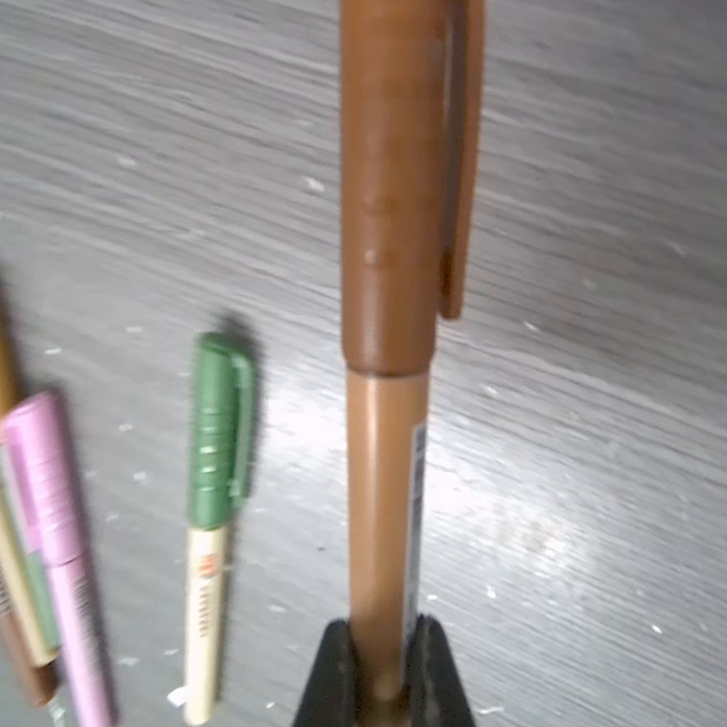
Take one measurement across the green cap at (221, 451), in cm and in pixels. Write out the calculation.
True span ≈ 5.8 cm
Opposite edges: (218, 528), (226, 337)
Span in pixels = √((226 − 218)² + (528 − 337)²) = 191 px
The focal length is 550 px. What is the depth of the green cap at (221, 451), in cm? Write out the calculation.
Depth = focal length × true span / span in pixels = 550 × 5.8 / 191 = 16.7 cm
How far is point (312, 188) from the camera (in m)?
0.155
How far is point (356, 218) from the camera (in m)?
0.065
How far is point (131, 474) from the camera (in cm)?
19.8
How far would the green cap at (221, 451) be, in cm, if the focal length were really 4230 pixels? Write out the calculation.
Depth = focal length × true span / span in pixels = 4230 × 5.8 / 191 = 128.5 cm
